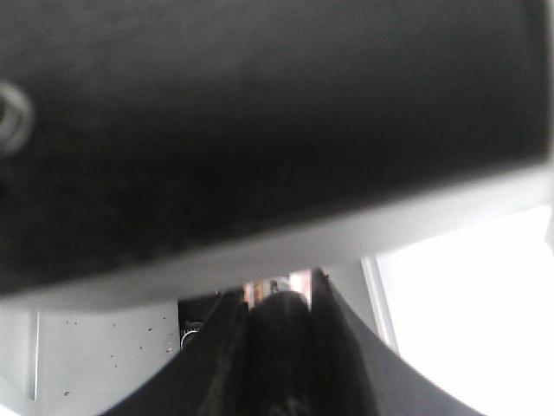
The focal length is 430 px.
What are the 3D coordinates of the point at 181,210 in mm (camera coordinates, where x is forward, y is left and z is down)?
(138, 30, 4)

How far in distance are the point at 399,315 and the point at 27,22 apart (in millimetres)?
355

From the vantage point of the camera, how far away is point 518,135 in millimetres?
137

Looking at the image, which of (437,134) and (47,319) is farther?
(47,319)

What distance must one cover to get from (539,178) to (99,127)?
0.22 metres

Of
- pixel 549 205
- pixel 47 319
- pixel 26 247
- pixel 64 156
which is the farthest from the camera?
pixel 47 319

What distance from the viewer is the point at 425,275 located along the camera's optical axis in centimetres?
35.9

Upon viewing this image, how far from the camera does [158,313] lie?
0.82m

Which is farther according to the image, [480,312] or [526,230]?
[480,312]

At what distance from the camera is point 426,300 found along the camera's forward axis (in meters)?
0.36

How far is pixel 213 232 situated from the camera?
143 millimetres

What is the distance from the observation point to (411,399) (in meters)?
0.06

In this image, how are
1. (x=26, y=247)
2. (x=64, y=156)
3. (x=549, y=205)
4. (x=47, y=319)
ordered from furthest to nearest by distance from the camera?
(x=47, y=319) → (x=549, y=205) → (x=26, y=247) → (x=64, y=156)

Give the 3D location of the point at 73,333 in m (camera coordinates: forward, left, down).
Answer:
(0.570, 0.267, 0.179)

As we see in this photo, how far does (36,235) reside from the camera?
148 millimetres

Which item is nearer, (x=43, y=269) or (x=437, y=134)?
(x=437, y=134)

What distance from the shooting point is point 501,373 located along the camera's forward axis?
0.30 metres

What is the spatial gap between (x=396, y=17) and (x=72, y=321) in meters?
0.59

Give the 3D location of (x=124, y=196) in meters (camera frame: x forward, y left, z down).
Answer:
(0.136, 0.048, -0.001)

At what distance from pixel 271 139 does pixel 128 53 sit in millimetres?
44

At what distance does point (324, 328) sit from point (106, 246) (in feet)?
0.30

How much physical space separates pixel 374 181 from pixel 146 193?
0.07 metres

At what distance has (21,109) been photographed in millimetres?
121
